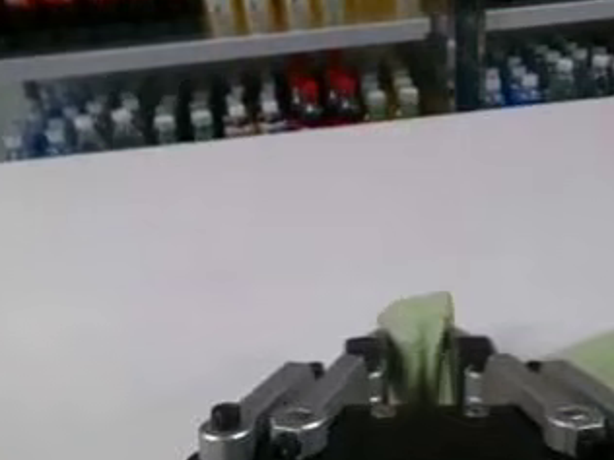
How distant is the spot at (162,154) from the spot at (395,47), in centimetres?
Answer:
100.3
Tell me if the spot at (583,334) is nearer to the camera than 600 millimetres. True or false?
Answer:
true
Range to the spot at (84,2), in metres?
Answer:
1.211
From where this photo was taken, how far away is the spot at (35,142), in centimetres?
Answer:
134.7
